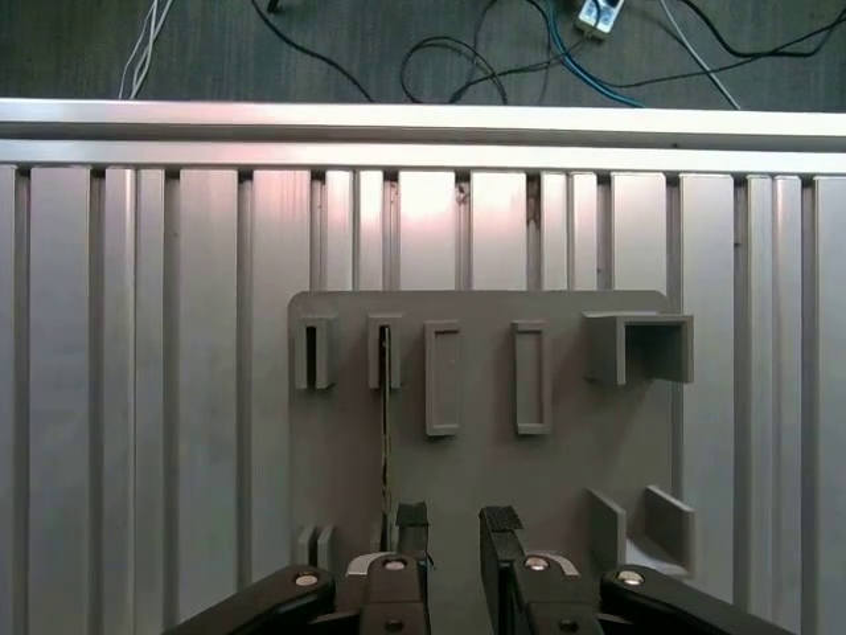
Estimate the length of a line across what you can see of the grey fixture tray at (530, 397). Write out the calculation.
Physical size ~ 20.5 cm
Edges: (291, 463), (670, 460)
Size in the image = sqrt((670 - 291)**2 + (463 - 460)**2) = 379 px
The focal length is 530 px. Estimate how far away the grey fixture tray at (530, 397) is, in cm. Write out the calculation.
Distance from the camera = focal length * physical size / size in the image = 530 * 20.5 / 379 = 28.7 cm
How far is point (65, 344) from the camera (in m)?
0.280
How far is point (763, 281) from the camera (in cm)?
29.5
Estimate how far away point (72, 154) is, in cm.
28.0
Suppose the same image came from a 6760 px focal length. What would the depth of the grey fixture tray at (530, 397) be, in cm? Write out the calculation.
Distance from the camera = focal length * physical size / size in the image = 6760 * 20.5 / 379 = 365.6 cm
